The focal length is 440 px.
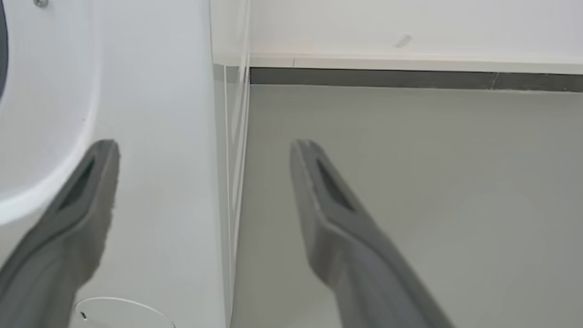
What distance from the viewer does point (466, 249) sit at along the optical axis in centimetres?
69.3

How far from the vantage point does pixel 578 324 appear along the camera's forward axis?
24.67 inches

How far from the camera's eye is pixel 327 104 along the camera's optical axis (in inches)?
35.79

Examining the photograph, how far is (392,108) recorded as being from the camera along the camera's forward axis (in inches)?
36.03

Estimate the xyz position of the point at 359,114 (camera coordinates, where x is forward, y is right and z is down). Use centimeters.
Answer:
(89.3, 12.8, -9.9)

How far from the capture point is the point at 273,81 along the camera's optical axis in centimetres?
94.5

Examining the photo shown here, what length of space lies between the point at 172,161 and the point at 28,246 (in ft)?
0.736

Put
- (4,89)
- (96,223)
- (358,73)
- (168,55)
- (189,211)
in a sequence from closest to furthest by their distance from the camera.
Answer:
1. (96,223)
2. (168,55)
3. (4,89)
4. (189,211)
5. (358,73)

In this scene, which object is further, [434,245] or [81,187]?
[434,245]

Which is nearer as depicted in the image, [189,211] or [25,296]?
[25,296]

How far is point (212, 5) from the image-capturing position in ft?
0.731

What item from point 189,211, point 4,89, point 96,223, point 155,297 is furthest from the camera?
point 155,297

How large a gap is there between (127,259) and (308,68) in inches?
25.14

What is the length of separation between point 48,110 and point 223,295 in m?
0.241

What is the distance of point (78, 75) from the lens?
0.260m

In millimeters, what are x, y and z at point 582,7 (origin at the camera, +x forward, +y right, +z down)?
(847, 500, -275)

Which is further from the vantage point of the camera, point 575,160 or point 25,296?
point 575,160

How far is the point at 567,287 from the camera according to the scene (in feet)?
2.173

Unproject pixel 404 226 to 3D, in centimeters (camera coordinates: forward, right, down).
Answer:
(71.3, 16.2, 9.1)

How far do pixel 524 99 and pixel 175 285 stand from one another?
810mm

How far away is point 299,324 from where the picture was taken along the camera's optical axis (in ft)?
1.927

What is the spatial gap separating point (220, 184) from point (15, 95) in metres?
0.162

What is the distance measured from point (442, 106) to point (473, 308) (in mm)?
422
